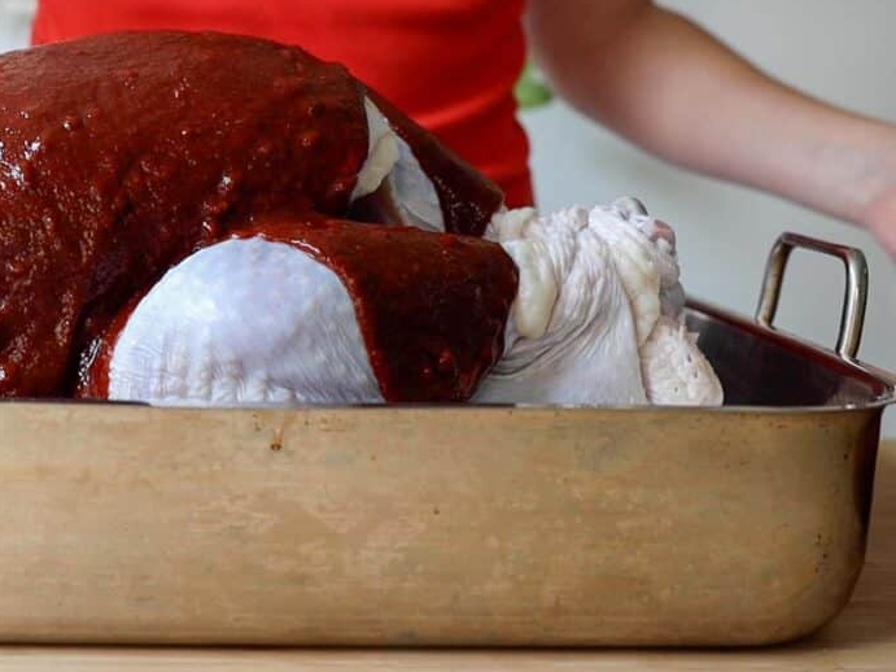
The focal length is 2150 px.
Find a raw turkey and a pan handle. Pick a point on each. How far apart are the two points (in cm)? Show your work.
Raw turkey: at (196, 238), depth: about 78.2 cm
Pan handle: at (848, 300), depth: about 80.2 cm
Difference across the image: about 24.4 cm
Depth difference = 80.2 - 78.2 = 2.0 cm
Total distance = sqrt(difference across the image^2 + depth difference^2) = sqrt(24.4^2 + 2.0^2) = 24.5 cm
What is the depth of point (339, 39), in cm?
117.0
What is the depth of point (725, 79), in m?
1.172
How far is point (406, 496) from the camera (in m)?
0.688
